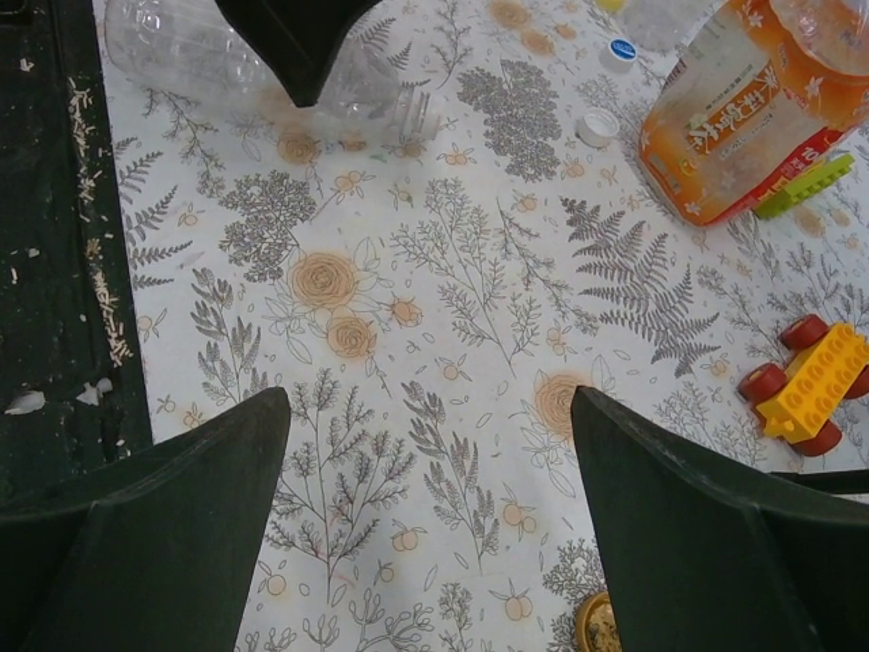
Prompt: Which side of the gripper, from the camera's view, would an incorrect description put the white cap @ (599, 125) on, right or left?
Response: Left.

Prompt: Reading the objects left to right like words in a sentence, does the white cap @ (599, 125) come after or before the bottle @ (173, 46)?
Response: After.

